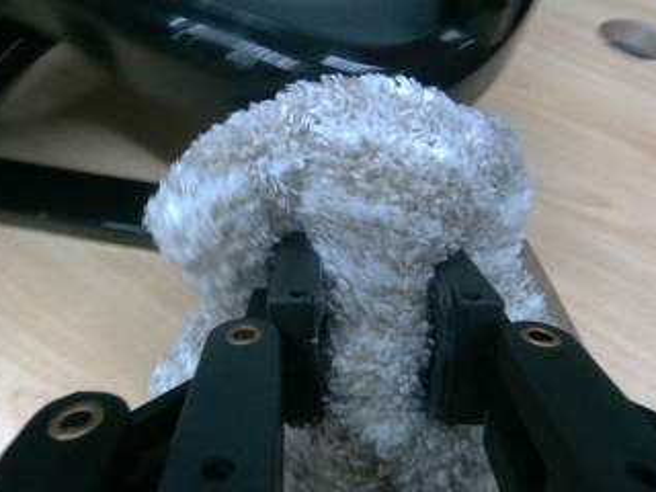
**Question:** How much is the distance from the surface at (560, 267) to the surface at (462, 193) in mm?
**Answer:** 129

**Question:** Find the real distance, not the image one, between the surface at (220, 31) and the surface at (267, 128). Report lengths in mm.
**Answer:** 34

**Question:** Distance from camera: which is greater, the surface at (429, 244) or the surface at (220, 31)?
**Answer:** surface at (220, 31)

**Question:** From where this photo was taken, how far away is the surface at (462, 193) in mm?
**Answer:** 98

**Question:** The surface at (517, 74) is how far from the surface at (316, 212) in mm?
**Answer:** 241

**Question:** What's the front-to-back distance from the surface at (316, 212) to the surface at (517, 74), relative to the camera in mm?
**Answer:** 183

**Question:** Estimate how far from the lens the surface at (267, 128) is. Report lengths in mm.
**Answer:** 104

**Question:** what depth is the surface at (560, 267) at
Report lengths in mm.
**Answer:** 201

